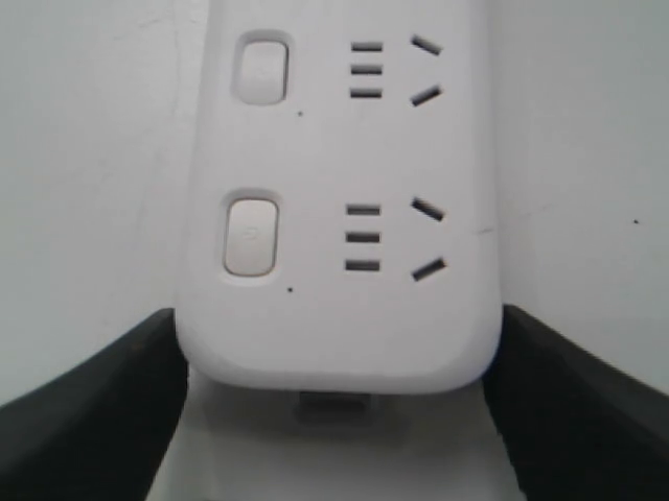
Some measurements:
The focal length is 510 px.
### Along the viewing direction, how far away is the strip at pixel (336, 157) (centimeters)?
It's 10.5cm away.

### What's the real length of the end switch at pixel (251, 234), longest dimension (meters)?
0.016m end to end.

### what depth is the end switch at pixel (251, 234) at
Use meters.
Maybe 0.102m.

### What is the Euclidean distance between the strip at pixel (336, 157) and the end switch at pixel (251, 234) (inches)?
The distance is about 0.9in.

